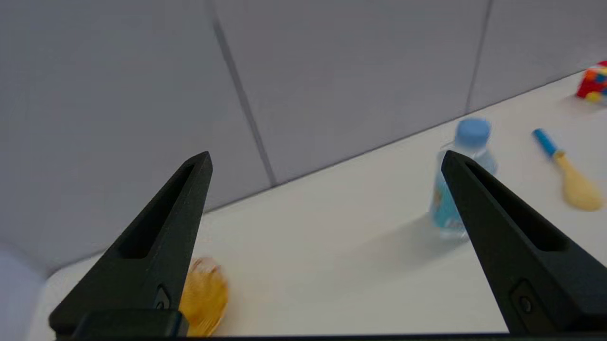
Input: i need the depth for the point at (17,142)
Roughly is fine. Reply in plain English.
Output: Maybe 37 centimetres.
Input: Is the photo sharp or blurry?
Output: The photo is rather blurry, with the objects on the table out of focus.
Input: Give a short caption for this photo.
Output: Gripper view of a white tabletop with scattered items
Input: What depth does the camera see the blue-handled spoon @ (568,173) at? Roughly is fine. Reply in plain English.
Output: Depth: 46 centimetres.
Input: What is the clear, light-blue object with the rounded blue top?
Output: It looks like a plastic bottle with a blue cap.
